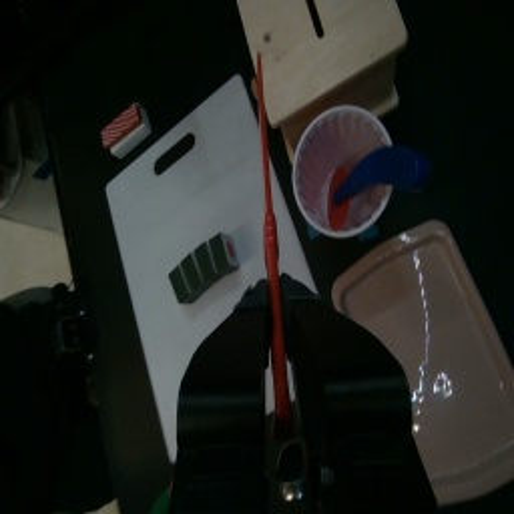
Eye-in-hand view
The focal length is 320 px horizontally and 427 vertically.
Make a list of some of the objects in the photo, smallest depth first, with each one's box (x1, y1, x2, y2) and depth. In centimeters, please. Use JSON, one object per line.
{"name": "blue handled utensil", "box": [331, 147, 432, 205], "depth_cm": 26.1}
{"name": "wooden knife block", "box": [237, 0, 408, 157], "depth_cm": 33.0}
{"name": "white plastic cup", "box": [293, 104, 392, 239], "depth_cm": 34.8}
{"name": "white cutting board", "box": [106, 76, 315, 460], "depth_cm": 47.6}
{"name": "red and white block", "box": [100, 102, 151, 159], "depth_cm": 50.5}

